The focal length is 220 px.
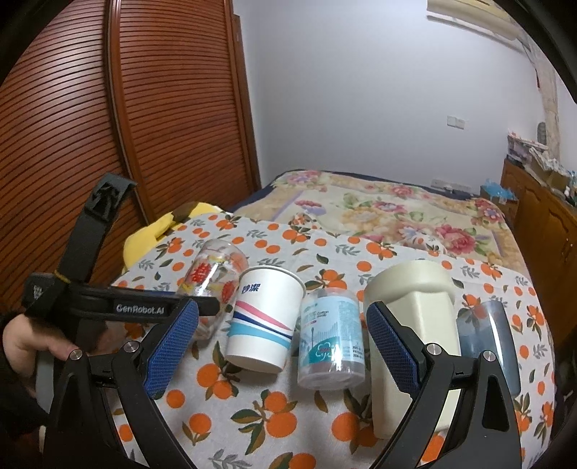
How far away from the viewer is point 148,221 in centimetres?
73.0

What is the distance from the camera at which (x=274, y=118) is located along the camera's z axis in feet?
6.569

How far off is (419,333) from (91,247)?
0.765 feet

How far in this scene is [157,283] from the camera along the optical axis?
29.2 cm

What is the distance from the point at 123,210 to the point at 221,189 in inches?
21.22

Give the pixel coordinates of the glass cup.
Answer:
(213,278)

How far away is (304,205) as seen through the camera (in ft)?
3.188

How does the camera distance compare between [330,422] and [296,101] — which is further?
[296,101]

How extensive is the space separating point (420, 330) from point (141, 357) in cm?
16.0

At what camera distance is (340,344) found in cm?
14.7

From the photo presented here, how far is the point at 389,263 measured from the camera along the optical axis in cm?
28.5

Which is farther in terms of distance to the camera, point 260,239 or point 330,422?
point 260,239

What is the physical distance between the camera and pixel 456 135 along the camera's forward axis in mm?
1340

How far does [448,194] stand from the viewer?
3.460 ft

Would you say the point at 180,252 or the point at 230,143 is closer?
the point at 180,252

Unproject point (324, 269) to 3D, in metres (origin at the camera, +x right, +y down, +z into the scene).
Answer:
(0.057, 0.040, 0.292)

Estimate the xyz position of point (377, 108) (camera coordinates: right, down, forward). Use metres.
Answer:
(0.826, -1.136, 1.552)

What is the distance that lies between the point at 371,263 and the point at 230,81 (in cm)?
117.3
